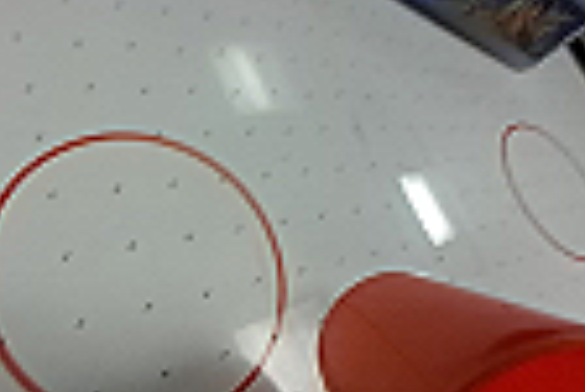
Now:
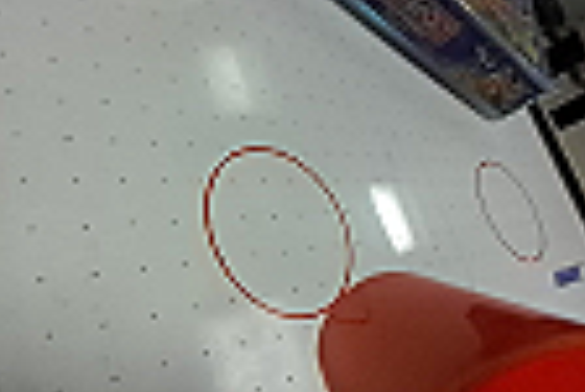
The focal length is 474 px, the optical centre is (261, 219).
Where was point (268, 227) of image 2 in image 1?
[122, 260]
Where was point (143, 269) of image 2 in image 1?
out of view
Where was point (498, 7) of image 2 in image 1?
out of view
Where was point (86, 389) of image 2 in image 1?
out of view
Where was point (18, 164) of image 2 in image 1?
out of view
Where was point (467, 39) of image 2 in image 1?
out of view
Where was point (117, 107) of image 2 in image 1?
out of view
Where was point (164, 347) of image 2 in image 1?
out of view
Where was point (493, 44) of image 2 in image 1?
out of view
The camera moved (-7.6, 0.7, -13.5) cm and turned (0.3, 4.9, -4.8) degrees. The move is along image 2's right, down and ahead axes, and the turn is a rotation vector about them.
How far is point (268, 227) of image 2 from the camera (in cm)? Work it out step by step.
Same point in image 1: (122, 260)
Lens distortion: small
With the camera's turn undone = (122, 260) rotated by (-0.3, -4.9, 4.8) degrees = (74, 250)
Parallax in x = 74 - 268 = -194 px
Pixels from centre = 74 - 261 = -187 px
Depth = (focal length * move right - pixels from centre * move ahead) / parallax = (474 * (-7.6) - (-187) * (-13.5)) / (-194) = (-3602.4 - 2524.5) / (-194) = -6126.9 / (-194) = 31.6 cm
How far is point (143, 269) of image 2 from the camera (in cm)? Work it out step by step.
Same point in image 1: out of view, so can't triangulate
Depth by eye ≈ 25.2 cm
